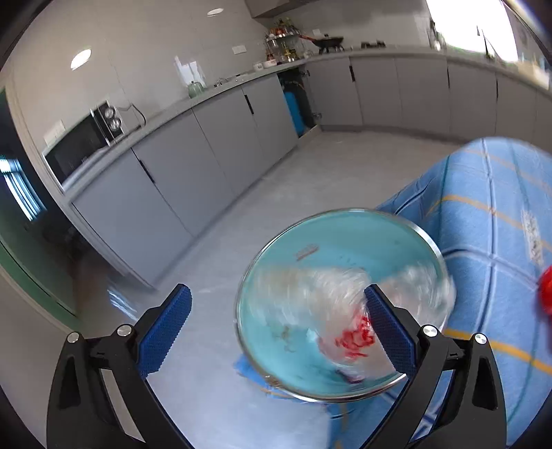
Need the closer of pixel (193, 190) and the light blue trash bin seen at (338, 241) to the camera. The light blue trash bin seen at (338, 241)
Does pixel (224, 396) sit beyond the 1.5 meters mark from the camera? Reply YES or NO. NO
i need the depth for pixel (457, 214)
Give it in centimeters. 18.3 centimeters
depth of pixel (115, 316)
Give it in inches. 42.3 inches
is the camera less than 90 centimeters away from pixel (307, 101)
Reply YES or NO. NO
